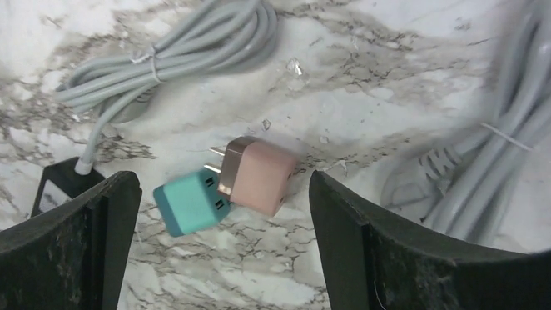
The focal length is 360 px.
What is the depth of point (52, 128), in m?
0.35
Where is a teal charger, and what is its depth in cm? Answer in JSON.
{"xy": [192, 204], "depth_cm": 26.2}
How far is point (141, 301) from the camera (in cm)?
33.6
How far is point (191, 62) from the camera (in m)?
0.23
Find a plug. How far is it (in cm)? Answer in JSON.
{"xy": [255, 169], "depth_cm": 23.5}
